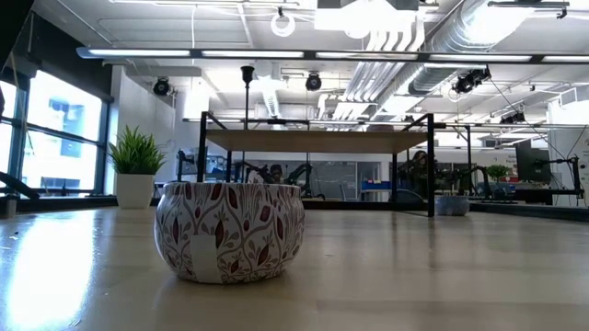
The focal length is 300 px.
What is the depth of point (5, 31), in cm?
37.6
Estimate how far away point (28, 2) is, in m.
0.388
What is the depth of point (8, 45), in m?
0.385
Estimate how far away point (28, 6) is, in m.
0.390
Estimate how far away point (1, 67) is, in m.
0.387
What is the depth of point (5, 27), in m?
0.374
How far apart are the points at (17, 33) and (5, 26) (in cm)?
1.5
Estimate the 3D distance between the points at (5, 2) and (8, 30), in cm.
3.3
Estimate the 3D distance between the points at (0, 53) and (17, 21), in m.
0.047
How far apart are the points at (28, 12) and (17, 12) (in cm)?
1.3
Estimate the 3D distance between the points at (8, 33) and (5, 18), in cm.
1.7
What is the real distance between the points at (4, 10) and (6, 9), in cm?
0.3
